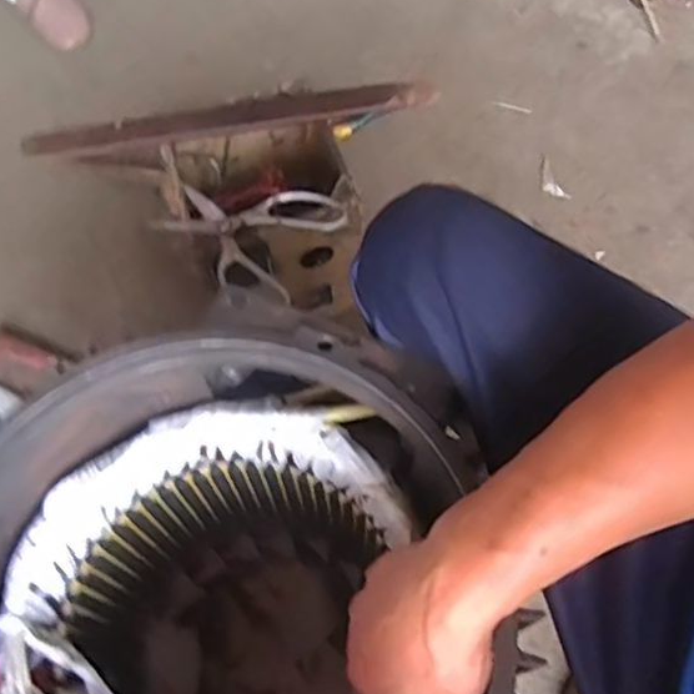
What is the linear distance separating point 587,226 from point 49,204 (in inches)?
30.60

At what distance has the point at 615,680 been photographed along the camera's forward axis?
0.419m

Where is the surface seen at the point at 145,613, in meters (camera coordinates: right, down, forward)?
(-0.196, 0.260, 0.718)

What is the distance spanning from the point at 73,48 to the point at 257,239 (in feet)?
2.190

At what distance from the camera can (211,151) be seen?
2.880 feet

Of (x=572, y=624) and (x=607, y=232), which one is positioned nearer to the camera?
(x=572, y=624)

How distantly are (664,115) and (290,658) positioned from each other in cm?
92.3

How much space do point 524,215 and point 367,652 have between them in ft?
2.551

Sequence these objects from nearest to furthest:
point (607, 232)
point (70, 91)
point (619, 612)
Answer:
1. point (619, 612)
2. point (607, 232)
3. point (70, 91)

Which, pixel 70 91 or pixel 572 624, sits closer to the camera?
pixel 572 624

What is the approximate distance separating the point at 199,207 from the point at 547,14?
75.6cm

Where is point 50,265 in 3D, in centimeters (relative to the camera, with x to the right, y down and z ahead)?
(-41.6, -11.5, 103.0)

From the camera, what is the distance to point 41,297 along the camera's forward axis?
100.9 cm

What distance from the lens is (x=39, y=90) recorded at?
116.7 centimetres

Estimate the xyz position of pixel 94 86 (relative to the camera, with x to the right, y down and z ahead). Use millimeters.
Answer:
(-405, -417, 1170)

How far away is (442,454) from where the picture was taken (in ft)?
1.477

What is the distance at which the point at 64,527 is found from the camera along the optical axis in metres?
0.518

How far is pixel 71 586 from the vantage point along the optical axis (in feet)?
1.759

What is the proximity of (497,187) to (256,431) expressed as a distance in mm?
662

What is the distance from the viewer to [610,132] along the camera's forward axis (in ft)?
3.585

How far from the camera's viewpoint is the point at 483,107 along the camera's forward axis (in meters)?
1.094

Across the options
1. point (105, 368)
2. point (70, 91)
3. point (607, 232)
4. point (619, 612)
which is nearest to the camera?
point (619, 612)

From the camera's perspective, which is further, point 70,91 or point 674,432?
point 70,91
